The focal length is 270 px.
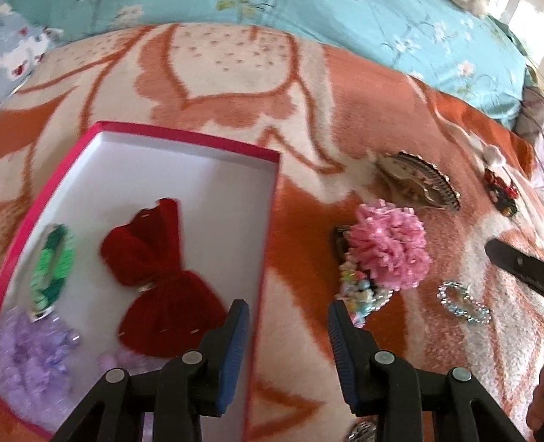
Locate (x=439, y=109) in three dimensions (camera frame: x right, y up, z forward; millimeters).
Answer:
(355, 250, 455)

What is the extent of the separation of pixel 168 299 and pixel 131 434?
0.116m

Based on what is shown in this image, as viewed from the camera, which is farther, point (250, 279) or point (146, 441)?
point (250, 279)

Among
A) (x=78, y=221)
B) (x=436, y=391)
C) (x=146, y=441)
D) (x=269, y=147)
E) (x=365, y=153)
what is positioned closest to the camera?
(x=436, y=391)

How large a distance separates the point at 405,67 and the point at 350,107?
0.753ft

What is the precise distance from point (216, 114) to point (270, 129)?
69mm

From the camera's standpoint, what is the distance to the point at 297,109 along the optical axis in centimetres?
35.3

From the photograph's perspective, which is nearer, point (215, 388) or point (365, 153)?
point (215, 388)

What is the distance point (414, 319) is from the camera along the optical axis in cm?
21.3

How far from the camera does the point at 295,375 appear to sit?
0.170 meters

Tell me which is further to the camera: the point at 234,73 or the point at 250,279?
the point at 234,73

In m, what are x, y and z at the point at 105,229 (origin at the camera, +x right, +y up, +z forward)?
(-0.143, -0.005, 0.196)

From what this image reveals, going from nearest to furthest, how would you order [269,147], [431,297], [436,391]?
[436,391]
[431,297]
[269,147]

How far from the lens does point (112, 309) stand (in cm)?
16.1

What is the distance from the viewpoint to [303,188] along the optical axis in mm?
288

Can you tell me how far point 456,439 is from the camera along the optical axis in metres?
0.038

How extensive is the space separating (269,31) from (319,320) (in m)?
0.415

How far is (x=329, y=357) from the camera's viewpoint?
18.6 cm

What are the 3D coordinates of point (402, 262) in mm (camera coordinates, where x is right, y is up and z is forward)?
(115, -35, 212)

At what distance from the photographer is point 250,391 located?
5.23 inches

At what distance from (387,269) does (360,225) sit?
4.9cm

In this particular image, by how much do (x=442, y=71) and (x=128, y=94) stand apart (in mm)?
636

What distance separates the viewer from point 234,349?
85 mm
